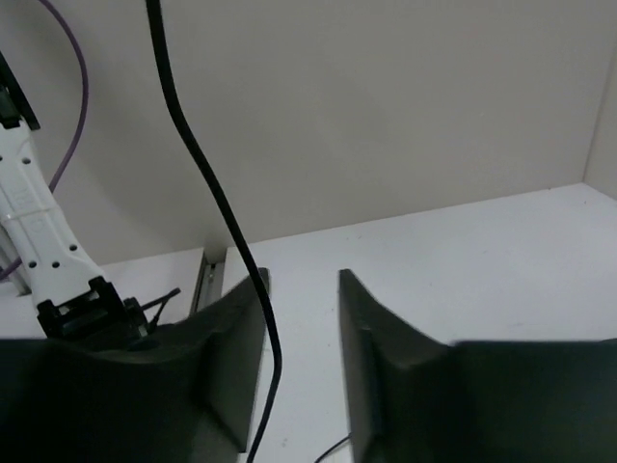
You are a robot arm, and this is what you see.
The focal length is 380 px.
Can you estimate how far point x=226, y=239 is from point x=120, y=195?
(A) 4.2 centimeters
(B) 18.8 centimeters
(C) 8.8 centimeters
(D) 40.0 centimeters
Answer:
B
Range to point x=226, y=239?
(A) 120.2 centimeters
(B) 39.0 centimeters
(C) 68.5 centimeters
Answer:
C
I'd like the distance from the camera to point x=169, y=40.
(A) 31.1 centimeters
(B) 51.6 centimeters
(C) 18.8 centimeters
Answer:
B
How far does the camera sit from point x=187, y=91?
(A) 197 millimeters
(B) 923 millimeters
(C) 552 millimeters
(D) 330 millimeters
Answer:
C
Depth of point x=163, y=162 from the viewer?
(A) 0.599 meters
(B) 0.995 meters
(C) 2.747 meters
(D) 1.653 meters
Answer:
A
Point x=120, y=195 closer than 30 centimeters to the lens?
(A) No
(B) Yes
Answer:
A
